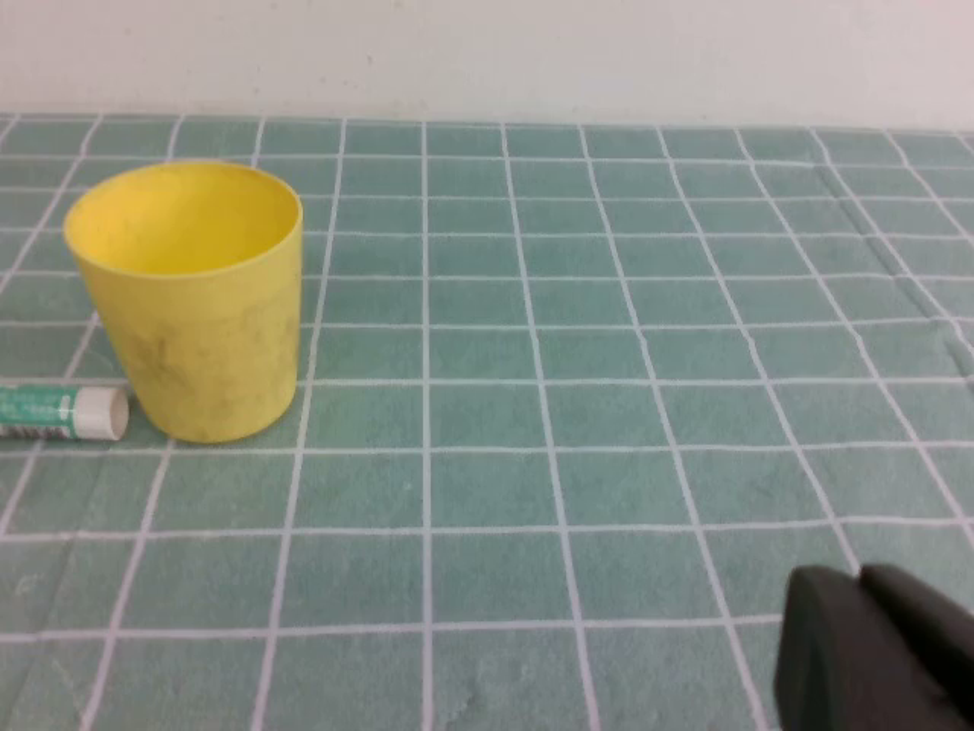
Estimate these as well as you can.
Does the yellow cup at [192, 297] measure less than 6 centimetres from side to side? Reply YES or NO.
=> NO
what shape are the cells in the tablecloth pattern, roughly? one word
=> Rectangular
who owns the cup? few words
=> Can't tell from a photo
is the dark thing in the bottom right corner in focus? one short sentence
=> No, it's blurry compared with the rest of the scene.
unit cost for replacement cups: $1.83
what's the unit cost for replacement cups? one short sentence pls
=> Replacement cups cost $1.83 each.
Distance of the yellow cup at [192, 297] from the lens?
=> 30.2 centimetres
